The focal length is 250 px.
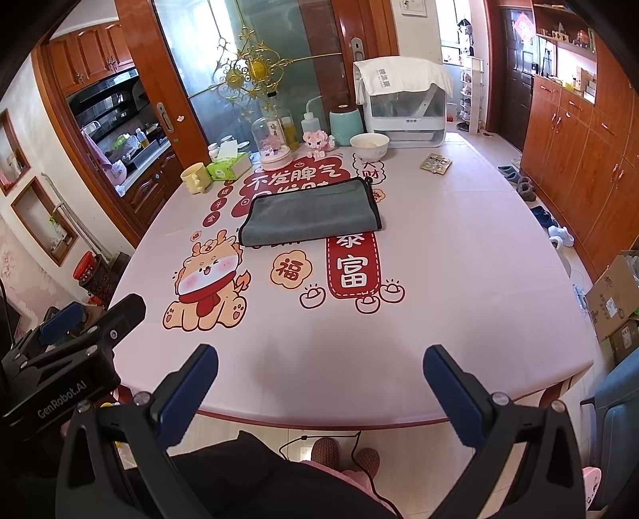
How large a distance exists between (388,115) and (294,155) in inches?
13.72

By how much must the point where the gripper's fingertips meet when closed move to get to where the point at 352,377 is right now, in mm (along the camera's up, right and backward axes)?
(-108, 44, -192)

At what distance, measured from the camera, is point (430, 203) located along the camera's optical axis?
0.503 metres

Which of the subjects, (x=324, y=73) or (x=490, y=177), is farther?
(x=324, y=73)

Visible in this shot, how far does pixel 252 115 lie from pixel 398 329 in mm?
915

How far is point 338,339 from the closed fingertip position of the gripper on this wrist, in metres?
0.240

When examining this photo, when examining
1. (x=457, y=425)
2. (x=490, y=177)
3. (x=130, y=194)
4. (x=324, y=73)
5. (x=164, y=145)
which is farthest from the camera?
(x=164, y=145)

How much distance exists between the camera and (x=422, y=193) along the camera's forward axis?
527 millimetres

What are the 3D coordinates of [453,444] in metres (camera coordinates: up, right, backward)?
(-0.712, 0.557, -0.720)

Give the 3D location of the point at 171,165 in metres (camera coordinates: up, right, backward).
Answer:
(0.924, -1.264, -1.644)

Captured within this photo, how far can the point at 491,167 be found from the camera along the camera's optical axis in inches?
22.01

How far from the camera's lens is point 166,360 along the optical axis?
386mm

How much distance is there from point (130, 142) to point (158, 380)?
1899mm

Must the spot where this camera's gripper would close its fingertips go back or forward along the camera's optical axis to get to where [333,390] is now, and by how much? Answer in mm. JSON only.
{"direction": "forward", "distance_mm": 186}

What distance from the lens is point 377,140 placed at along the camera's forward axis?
2.092 ft

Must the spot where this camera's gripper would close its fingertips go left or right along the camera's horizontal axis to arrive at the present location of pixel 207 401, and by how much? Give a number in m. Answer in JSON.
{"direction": "left", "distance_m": 0.185}

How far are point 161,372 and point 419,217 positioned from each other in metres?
0.615

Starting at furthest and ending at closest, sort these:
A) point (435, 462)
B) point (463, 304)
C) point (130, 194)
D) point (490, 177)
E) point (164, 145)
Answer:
point (164, 145) > point (130, 194) > point (435, 462) > point (490, 177) > point (463, 304)

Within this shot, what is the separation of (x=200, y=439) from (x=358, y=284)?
3.791 ft

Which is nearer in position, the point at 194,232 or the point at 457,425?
the point at 457,425

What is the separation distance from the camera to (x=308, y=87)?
0.683 m

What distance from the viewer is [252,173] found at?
75.0cm

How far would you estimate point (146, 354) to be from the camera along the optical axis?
40.0 cm

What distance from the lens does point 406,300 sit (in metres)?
0.375

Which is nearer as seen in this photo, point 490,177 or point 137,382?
point 137,382

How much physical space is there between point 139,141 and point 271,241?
1.864m

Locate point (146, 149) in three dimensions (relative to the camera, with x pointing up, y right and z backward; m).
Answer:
(0.981, -1.368, -1.370)
